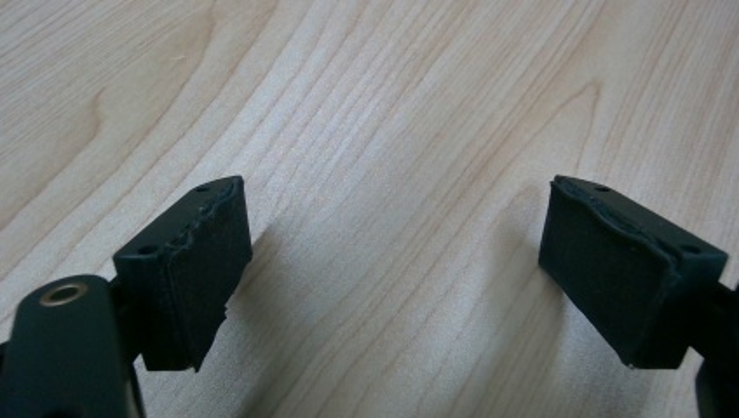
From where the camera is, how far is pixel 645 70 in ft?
0.427

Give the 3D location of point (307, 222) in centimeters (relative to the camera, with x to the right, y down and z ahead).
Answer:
(-1.7, 0.4, 10.7)

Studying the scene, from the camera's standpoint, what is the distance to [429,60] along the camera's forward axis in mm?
131

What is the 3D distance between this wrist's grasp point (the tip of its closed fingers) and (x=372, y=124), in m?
0.031

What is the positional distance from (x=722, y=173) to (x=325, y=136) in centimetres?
12.2

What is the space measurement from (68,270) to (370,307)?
81 millimetres

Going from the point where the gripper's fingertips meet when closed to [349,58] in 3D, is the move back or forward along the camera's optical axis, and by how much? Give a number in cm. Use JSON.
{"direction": "forward", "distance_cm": 2.0}

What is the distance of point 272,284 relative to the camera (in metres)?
0.100

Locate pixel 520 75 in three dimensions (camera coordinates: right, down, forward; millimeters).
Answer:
(51, -46, 129)

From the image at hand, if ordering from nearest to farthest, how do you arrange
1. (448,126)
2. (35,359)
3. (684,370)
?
(35,359) → (684,370) → (448,126)

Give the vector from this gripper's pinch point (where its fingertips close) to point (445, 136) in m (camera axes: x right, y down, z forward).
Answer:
(0.014, -0.025, 0.007)

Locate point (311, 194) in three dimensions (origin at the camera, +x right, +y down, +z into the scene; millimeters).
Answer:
(-17, -4, 110)

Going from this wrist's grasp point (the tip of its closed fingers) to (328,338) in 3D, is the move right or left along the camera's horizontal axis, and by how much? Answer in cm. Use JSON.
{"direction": "left", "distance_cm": 2.0}

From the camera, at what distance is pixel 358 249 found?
0.339 ft

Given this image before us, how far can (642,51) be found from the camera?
0.439 ft

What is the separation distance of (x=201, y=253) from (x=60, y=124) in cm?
9.0

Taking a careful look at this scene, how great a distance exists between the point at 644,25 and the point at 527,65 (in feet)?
0.168

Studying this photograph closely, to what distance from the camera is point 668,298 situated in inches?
2.39

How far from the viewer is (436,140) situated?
118mm

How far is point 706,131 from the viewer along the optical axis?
12.0 cm

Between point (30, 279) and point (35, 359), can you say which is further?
point (30, 279)

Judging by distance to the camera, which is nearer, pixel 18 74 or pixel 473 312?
pixel 473 312

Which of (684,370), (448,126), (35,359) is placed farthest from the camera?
(448,126)

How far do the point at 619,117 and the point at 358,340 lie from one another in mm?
108

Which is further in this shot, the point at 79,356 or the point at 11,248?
the point at 11,248

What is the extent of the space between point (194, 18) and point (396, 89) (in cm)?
8.1

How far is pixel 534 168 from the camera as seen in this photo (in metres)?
0.114
